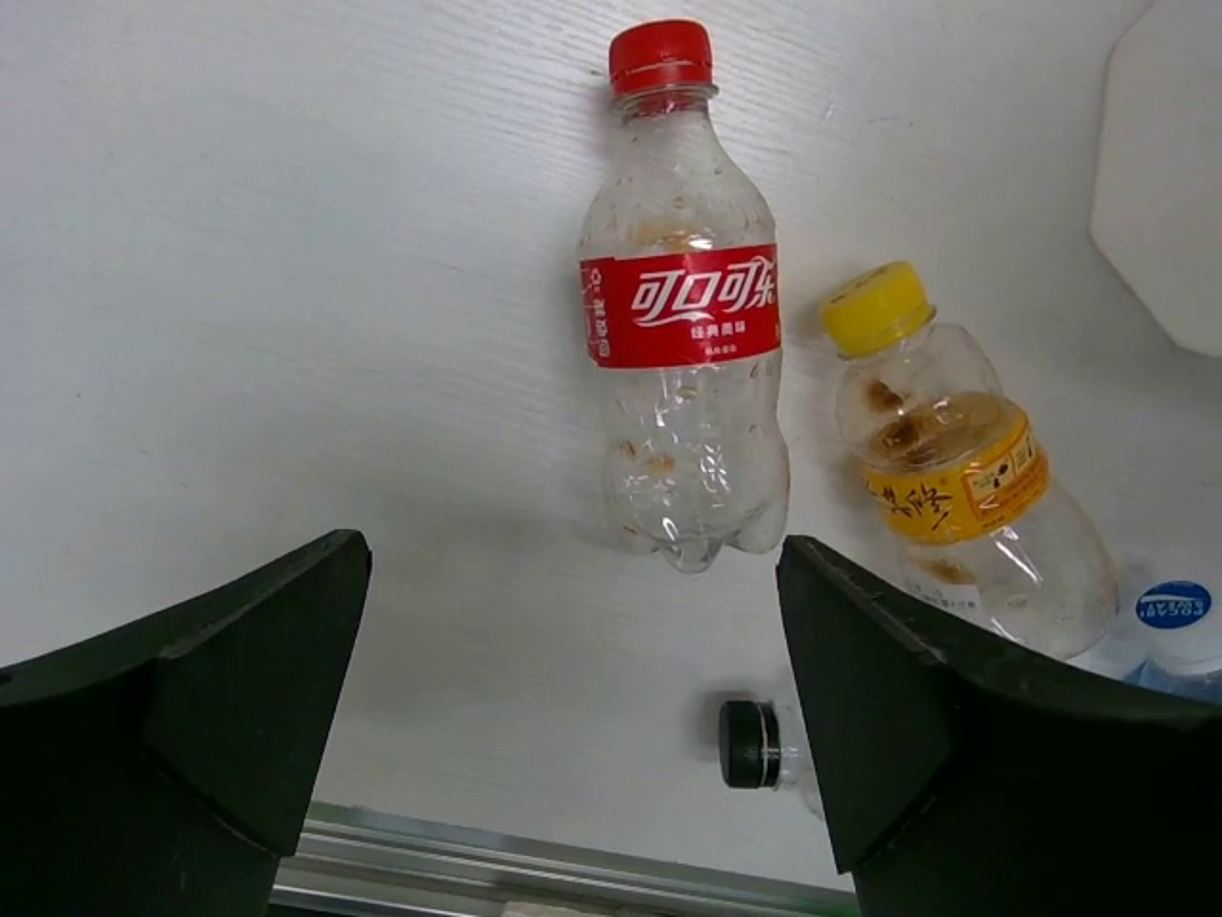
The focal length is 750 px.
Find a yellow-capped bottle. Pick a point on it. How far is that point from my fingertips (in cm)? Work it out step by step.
Where the fingertips would meet: pixel (569, 550), depth ≈ 14.9 cm
Yellow-capped bottle: pixel (999, 549), depth ≈ 24.4 cm
Ahead = object depth - fingertip depth = 24.4 - 14.9 = 9.5 cm
Right of the fingertips ≈ 13.7 cm
Down from the fingertips ≈ 1.1 cm
Total distance = √(ahead² + right² + down²) = √(9.5² + 13.7² + 1.1²) = 16.7 cm
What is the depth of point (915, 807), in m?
0.086
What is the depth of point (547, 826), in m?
0.314
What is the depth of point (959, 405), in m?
0.241
